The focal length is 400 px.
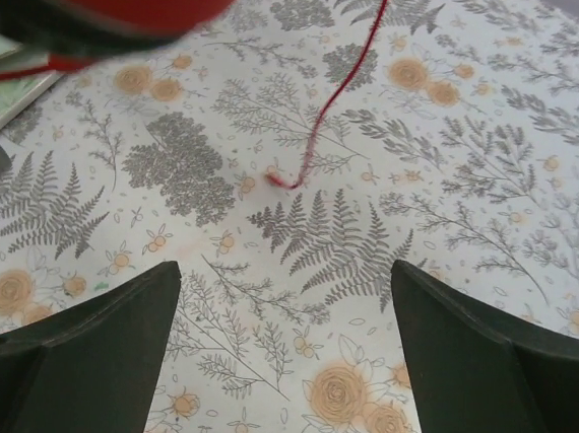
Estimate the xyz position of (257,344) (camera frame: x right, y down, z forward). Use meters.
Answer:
(-0.026, 0.103, 0.318)

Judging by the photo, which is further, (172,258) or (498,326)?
(172,258)

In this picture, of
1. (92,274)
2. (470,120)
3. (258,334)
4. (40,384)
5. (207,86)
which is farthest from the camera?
(207,86)

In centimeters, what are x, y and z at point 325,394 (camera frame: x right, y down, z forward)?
(2.8, 13.7, 30.3)

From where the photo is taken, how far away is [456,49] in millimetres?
422

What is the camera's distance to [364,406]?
0.982 feet

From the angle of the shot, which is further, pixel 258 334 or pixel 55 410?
pixel 258 334

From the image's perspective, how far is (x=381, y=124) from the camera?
39.0 centimetres

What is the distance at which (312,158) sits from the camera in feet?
1.242

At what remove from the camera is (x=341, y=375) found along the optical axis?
308 millimetres

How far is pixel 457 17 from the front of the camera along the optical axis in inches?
17.23

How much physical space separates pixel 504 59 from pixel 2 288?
530mm

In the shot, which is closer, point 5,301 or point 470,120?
point 5,301

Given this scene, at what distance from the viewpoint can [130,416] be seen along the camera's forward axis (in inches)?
4.10

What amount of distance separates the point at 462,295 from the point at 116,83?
16.53 inches

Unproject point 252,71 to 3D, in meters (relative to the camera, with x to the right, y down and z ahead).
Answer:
(-0.039, -0.152, 0.419)

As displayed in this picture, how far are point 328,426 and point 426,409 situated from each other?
209 mm

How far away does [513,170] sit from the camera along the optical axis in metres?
0.367

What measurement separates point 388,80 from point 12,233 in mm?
390

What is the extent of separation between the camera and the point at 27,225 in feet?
1.190

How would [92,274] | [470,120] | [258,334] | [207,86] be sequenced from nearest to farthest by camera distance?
[258,334] < [92,274] < [470,120] < [207,86]

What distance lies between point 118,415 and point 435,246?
29.9 cm

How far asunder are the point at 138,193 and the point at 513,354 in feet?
1.163
